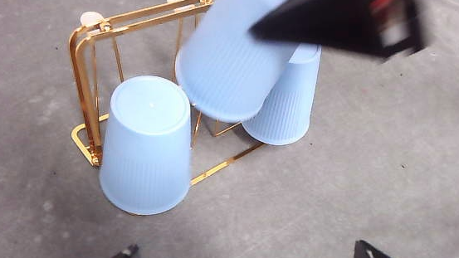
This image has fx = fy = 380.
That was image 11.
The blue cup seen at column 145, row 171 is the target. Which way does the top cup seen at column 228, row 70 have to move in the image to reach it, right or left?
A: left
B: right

A

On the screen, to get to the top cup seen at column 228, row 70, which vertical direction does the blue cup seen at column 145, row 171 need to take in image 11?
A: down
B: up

B

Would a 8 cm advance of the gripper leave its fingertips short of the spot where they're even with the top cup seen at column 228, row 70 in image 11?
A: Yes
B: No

A

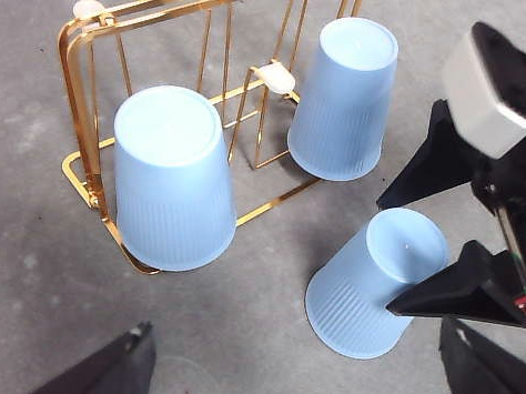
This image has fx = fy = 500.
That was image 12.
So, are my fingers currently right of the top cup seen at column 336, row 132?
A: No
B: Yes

A

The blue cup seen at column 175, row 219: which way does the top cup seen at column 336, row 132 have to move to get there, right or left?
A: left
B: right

A

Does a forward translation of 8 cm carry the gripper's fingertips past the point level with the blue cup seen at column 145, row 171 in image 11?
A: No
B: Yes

A

